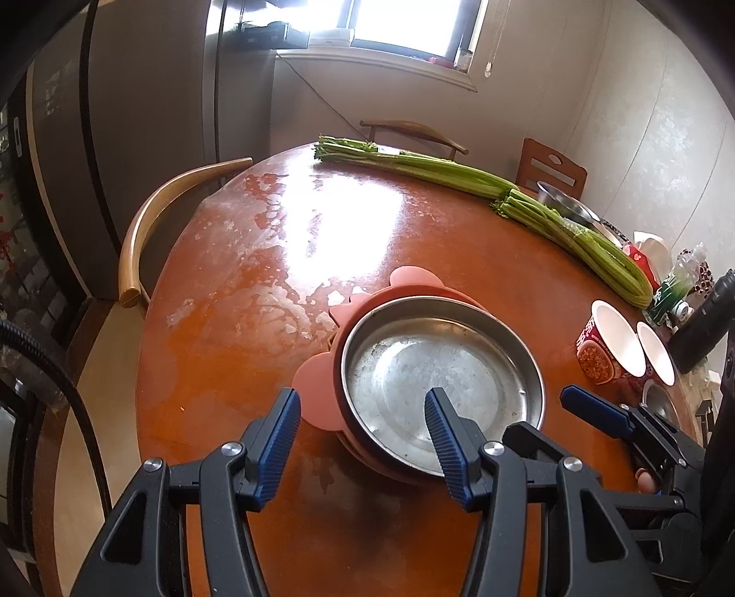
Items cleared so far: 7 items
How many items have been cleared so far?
7 items have been cleared so far.

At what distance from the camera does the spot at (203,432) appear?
~0.153 metres

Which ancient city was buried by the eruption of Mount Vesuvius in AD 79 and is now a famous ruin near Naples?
Pompeii was buried by the eruption of Mount Vesuvius in AD 79.

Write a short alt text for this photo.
A robot gripper reaches over a glossy reddish-brown table holding a metal pan, long green stalks and paper cups.

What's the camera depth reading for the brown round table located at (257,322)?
~0.217 metres

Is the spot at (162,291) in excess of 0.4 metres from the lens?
nope

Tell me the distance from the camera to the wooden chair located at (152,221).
~0.363 metres

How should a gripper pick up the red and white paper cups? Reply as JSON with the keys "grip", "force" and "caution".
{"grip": "close the fingers around the sides of one cup", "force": "light", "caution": "avoid crushing the paper or tipping the cup beside it"}

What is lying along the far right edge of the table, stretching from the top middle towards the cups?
Long green celery stalks

